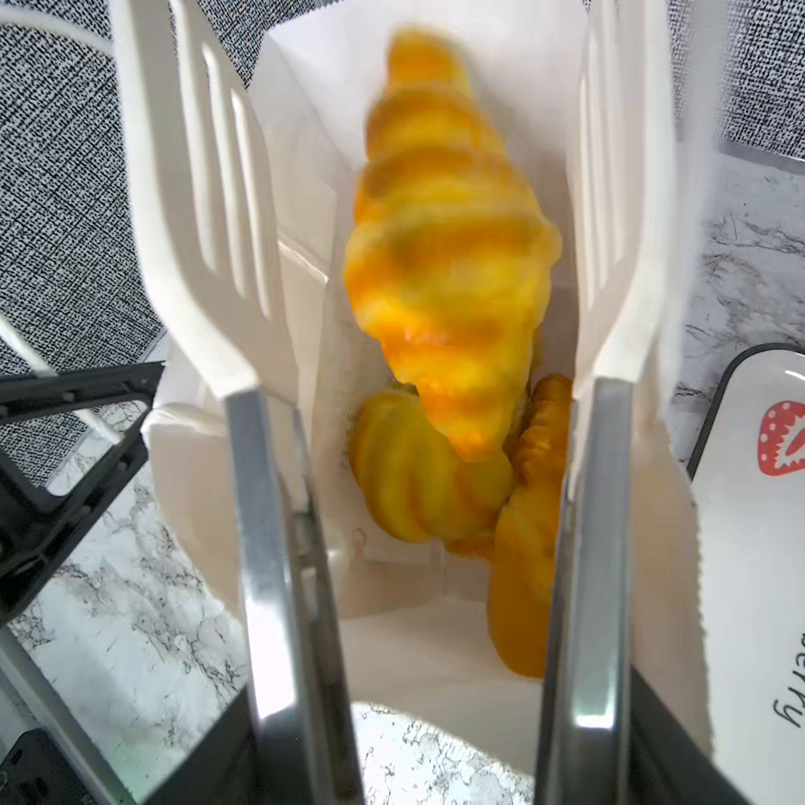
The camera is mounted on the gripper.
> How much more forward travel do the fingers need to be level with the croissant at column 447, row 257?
Around 9.4 cm.
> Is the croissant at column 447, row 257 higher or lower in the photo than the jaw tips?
Higher.
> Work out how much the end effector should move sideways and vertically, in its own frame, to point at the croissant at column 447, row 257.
Right: 0.1 cm / up: 5.5 cm.
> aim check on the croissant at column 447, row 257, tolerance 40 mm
No.
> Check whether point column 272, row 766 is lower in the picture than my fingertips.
Yes.
